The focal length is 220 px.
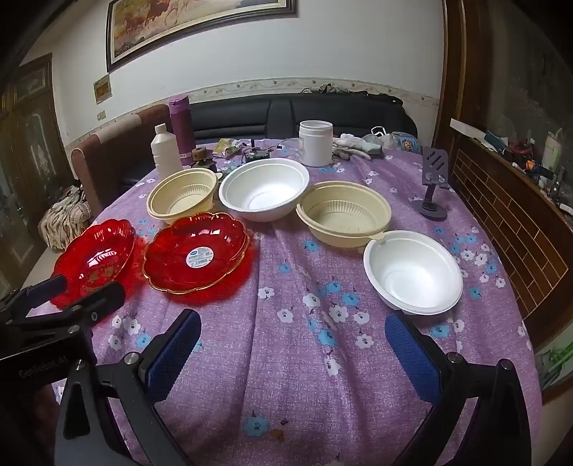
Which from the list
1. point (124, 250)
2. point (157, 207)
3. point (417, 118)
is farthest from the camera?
point (417, 118)

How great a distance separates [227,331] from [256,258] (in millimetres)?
112

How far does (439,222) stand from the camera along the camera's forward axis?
36.2 cm

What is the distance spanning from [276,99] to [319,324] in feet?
5.150

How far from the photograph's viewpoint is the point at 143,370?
0.056m

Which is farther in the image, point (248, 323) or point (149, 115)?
point (149, 115)

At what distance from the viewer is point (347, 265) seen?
297mm

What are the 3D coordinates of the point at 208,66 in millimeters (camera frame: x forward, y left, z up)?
(1260, 683, 1474)

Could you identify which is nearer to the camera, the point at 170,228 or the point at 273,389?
the point at 273,389

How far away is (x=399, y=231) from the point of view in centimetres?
27.8

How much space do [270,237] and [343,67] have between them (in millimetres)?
1662

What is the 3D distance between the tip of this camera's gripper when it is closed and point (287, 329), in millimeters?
114

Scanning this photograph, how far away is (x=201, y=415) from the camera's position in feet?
0.499

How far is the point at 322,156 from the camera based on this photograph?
1.671 ft

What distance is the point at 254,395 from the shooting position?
0.573ft

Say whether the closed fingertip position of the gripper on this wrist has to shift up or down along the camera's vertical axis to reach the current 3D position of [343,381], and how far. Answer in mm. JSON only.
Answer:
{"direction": "down", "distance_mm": 77}

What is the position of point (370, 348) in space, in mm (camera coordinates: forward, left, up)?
(207, -83, -109)

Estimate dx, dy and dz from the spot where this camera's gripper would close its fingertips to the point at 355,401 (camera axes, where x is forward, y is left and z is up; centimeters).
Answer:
(1.9, -5.3, -9.4)

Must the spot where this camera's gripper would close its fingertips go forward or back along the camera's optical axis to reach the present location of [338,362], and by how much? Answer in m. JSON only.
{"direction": "forward", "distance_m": 0.041}

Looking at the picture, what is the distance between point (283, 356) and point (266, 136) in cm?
149.2

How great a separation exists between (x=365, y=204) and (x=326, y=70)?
5.076ft

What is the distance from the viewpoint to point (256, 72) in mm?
1304

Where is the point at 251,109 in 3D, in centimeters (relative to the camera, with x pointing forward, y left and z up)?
(132.4, 28.8, 96.6)

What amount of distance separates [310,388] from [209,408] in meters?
0.102

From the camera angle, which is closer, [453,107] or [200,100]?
[453,107]

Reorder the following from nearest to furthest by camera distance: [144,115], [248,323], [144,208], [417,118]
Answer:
[248,323] → [144,208] → [144,115] → [417,118]

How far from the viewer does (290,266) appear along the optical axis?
0.282 metres
